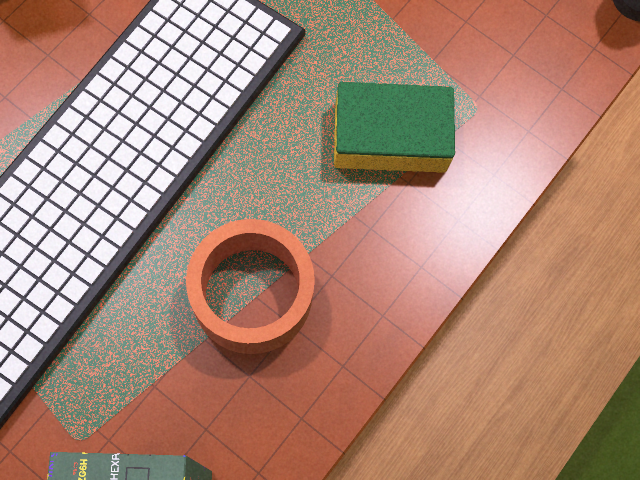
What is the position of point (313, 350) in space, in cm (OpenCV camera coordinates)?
(-0.5, 9.0, 72.2)

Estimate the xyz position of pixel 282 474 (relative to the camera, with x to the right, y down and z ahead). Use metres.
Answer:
(-0.029, 0.182, 0.692)

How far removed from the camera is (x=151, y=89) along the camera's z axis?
30.05 inches

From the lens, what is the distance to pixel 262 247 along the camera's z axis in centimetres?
73.3

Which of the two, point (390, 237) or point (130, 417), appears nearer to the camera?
point (130, 417)

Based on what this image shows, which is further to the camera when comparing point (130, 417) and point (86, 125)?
point (86, 125)

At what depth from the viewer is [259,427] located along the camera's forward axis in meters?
0.702

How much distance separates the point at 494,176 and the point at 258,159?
205 millimetres

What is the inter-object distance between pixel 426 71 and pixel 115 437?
1.351 feet

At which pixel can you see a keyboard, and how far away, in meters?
[121, 165], 0.745 meters

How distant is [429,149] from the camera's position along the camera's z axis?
2.410 feet

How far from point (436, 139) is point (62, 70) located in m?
0.334

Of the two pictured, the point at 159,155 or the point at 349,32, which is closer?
the point at 159,155

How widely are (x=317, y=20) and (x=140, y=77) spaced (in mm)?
169

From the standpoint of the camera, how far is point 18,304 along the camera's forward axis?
70.7 cm

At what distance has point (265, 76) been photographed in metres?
0.775

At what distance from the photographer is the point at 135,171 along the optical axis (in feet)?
2.431

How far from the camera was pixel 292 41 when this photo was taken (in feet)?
2.579
